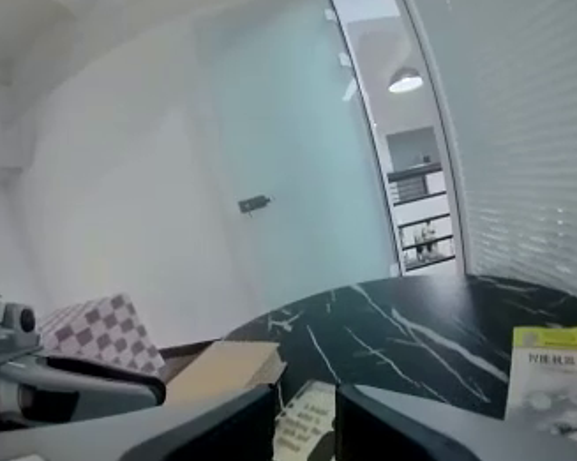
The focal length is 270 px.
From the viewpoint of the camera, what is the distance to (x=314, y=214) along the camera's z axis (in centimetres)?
162.1

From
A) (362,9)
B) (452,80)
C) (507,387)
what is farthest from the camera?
(362,9)

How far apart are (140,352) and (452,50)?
1.812m

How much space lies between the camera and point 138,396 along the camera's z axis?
13.7 cm

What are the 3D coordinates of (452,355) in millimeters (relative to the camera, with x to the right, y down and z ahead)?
(232, 176, 312)

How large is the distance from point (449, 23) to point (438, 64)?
0.124 meters

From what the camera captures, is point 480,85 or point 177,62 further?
point 177,62

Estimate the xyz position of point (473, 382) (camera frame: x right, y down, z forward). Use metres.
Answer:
(0.228, 0.186, 0.253)

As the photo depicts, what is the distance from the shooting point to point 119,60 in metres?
1.641

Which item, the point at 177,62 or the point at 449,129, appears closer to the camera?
the point at 449,129

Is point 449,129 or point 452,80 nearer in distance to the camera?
point 452,80

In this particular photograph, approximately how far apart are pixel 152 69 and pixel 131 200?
90.6 centimetres

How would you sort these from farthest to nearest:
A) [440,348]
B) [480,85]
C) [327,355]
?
[480,85]
[327,355]
[440,348]

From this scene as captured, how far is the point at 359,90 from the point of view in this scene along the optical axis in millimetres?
1518

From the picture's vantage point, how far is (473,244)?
667 millimetres

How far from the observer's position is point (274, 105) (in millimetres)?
1564

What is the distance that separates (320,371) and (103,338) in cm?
121.1

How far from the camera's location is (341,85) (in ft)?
5.009

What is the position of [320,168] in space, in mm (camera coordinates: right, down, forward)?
(188, -375, 1590)

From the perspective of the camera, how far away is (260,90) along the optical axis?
1.560 metres

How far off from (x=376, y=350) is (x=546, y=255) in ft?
1.299

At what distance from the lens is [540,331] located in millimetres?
255

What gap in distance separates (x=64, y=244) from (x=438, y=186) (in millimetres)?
3003
